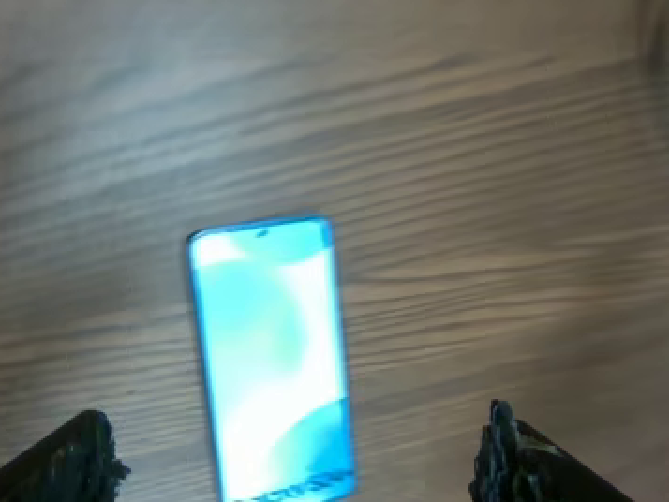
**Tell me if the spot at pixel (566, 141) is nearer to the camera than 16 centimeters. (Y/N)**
N

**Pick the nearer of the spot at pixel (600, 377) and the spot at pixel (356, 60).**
the spot at pixel (356, 60)

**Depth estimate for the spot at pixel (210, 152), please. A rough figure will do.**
around 30 centimeters

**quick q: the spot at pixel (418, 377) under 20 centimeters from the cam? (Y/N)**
N

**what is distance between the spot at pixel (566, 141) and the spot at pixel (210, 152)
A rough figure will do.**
around 23 centimeters

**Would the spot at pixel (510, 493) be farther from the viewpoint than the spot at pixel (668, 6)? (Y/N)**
N

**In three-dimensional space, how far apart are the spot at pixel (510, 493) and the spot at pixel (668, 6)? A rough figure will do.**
around 44 centimeters

